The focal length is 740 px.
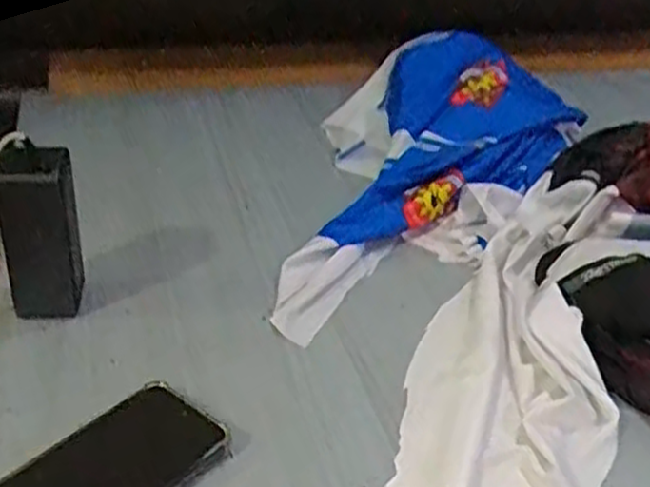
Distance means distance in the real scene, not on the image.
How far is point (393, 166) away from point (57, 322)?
1.123ft

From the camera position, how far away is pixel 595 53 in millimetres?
1231

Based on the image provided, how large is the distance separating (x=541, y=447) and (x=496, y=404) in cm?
4.6

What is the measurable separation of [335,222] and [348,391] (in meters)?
0.202

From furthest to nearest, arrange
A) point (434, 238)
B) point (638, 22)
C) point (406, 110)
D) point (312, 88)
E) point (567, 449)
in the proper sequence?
point (638, 22) > point (312, 88) > point (406, 110) > point (434, 238) > point (567, 449)

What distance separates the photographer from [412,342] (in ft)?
1.935

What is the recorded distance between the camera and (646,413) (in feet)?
1.748

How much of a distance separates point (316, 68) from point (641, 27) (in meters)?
0.592

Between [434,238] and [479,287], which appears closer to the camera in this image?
[479,287]

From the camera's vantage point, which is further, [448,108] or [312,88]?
[312,88]

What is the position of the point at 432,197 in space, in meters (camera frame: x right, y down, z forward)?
(0.102, -0.044, 0.711)

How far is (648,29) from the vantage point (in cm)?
124.3

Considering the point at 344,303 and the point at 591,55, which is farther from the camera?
the point at 591,55

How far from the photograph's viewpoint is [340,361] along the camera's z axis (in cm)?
56.3

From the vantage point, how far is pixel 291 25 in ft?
2.909

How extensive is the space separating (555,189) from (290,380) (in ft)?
1.041

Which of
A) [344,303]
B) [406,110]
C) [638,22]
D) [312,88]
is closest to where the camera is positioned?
[344,303]

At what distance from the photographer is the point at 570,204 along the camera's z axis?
0.676 m

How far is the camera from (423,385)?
0.543m

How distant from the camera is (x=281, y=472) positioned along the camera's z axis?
1.567ft

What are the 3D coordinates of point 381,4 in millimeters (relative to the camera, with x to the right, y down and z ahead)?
(76, -325, 1011)

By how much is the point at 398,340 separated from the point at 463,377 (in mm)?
63

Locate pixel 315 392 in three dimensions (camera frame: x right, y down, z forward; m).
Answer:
(-0.007, 0.108, 0.537)
